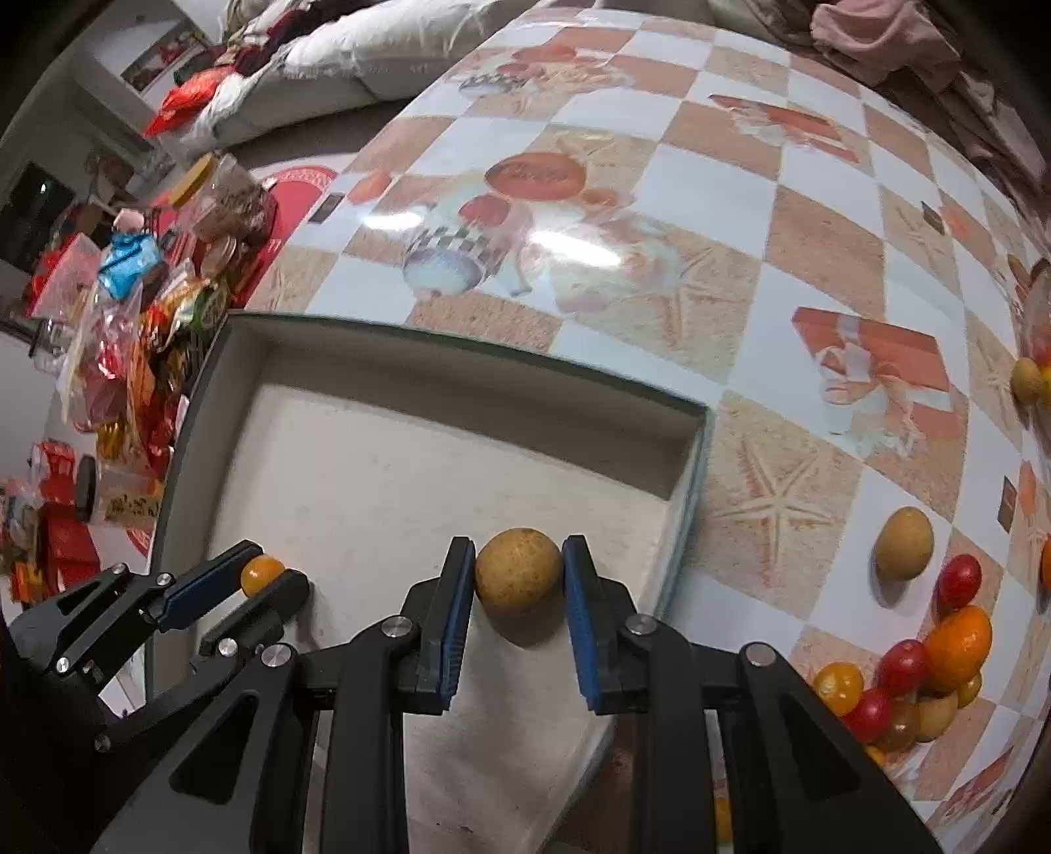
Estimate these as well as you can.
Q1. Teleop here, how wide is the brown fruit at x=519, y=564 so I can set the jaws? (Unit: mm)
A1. Somewhere near 27 millimetres.

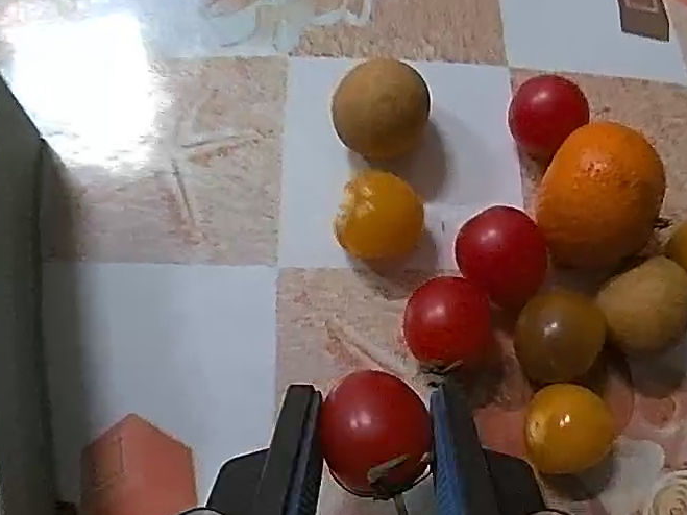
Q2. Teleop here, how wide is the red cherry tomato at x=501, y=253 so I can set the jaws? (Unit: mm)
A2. Somewhere near 23 millimetres.

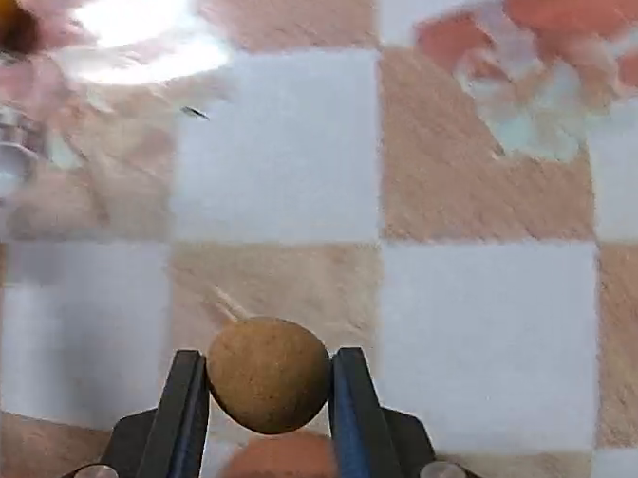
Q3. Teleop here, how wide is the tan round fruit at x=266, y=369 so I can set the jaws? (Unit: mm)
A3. Somewhere near 24 millimetres.

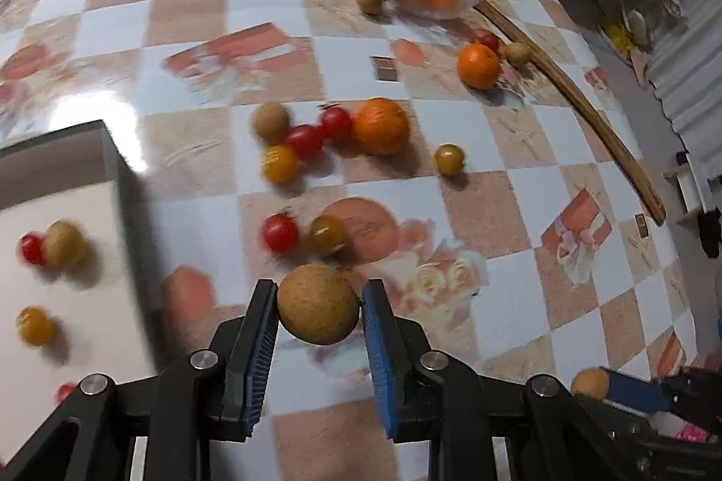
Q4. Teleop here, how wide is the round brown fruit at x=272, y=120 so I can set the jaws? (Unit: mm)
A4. Somewhere near 23 millimetres.

